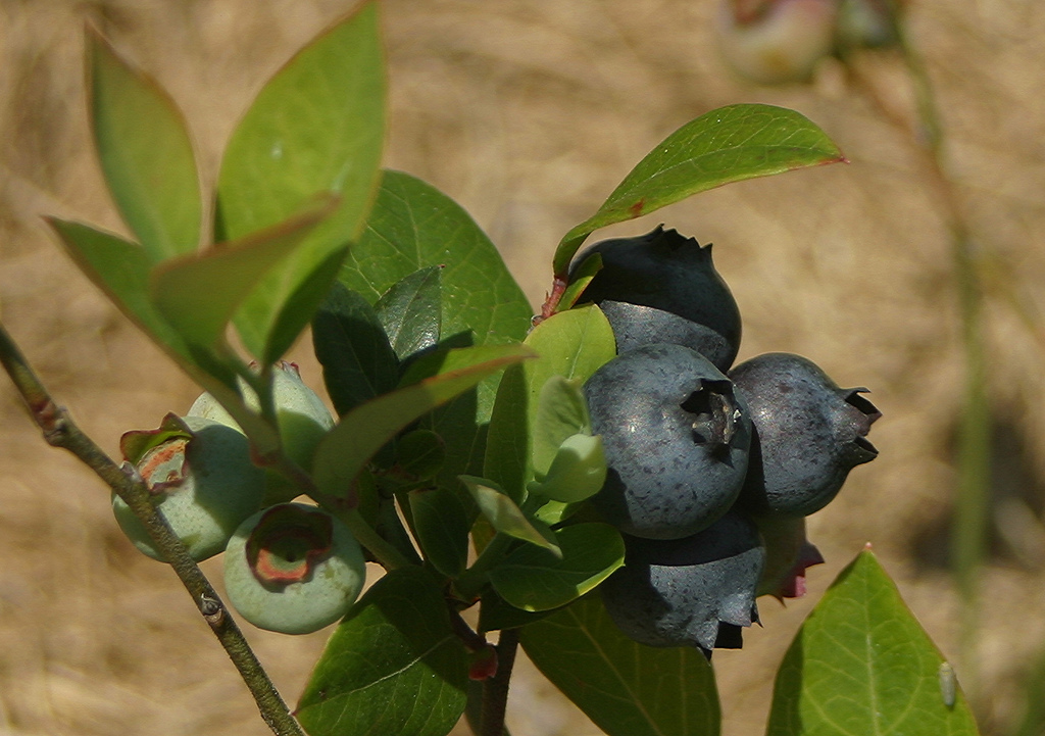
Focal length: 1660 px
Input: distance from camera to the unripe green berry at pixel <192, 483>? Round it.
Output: Around 13 centimetres.
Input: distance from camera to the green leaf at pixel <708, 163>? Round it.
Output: Around 14 centimetres.
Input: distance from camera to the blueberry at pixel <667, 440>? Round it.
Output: Around 14 centimetres.
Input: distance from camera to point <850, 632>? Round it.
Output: Around 18 centimetres.
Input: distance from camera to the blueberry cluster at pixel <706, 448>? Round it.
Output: Around 13 centimetres.
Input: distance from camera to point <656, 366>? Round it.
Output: Around 14 centimetres.
